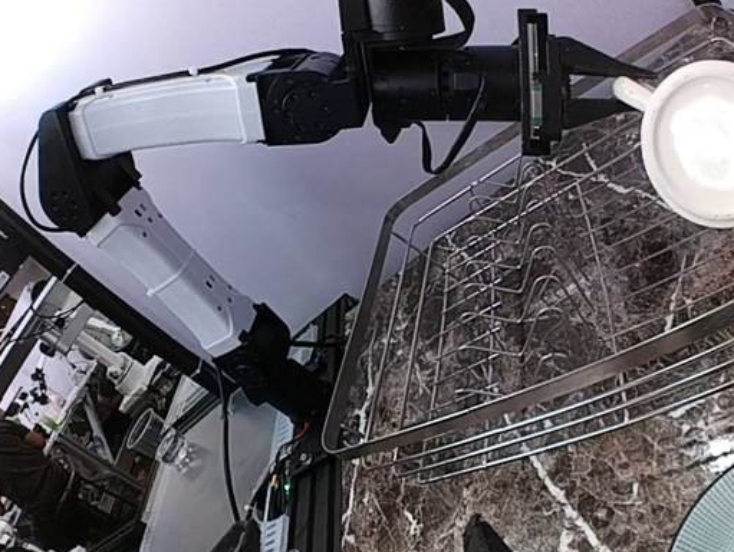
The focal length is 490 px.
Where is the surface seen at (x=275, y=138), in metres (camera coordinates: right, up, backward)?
(-0.068, 0.102, -0.353)

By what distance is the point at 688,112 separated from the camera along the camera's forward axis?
246mm

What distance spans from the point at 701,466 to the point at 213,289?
459 mm

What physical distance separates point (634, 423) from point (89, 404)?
378.7 cm

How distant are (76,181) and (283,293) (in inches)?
16.84

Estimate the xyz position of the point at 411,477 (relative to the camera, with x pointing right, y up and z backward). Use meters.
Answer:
(0.039, -0.175, -0.403)

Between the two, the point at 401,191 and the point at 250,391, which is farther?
the point at 401,191

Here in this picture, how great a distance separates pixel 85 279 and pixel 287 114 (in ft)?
1.880

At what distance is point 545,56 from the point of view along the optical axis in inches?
11.35

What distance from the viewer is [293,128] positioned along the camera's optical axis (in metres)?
0.346

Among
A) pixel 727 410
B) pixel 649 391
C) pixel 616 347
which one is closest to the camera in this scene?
pixel 727 410

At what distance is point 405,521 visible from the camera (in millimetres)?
372

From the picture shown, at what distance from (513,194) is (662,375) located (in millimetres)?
349

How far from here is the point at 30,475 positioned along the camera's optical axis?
200.7 cm

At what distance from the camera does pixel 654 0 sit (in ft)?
1.774

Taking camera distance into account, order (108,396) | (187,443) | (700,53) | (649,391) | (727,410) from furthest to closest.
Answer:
(108,396), (187,443), (700,53), (649,391), (727,410)

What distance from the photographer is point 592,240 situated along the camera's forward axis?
0.430 metres

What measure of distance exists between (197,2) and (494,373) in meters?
0.564

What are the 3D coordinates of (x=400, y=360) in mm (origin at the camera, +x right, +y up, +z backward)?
(37, -93, -540)

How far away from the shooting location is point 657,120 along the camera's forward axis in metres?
0.259

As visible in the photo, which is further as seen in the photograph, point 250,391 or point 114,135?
point 250,391

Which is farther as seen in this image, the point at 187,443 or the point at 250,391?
the point at 187,443

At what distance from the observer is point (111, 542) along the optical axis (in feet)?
2.432
